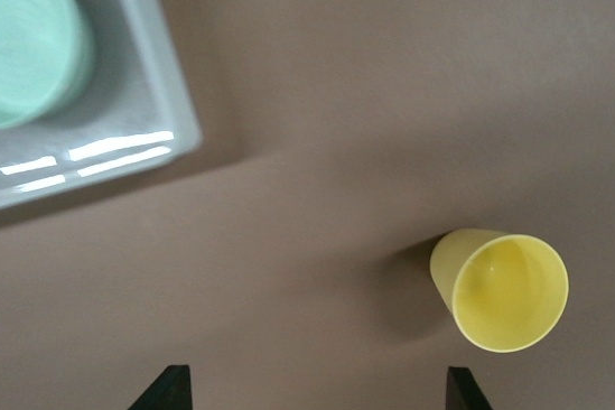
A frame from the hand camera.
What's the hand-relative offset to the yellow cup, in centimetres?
right by 12.7 / up by 0.6 / forward by 16.0
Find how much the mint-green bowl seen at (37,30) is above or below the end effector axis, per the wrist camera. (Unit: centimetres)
up by 18.5
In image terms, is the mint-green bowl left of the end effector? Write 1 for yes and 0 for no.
1
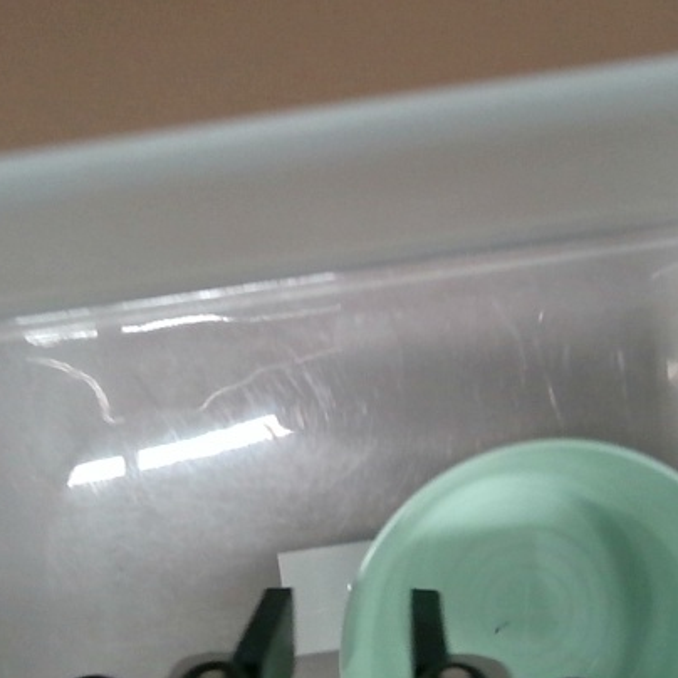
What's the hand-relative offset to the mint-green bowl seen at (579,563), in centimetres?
right by 7.6 / up by 0.3 / forward by 6.1
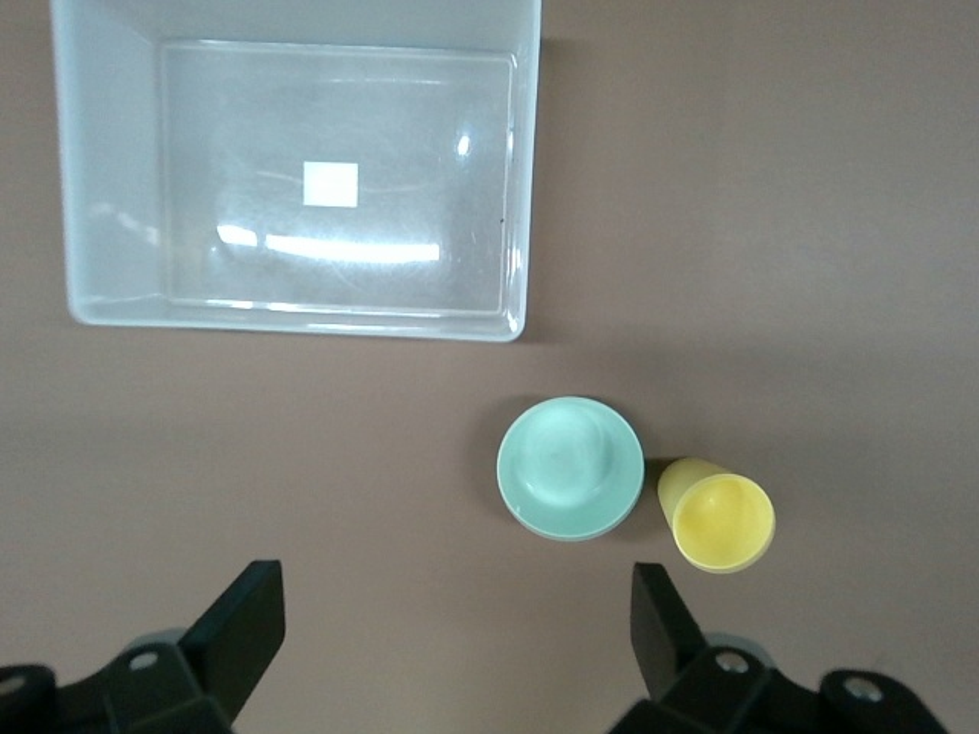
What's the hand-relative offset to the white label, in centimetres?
left by 13.1 / up by 19.4 / forward by 35.5
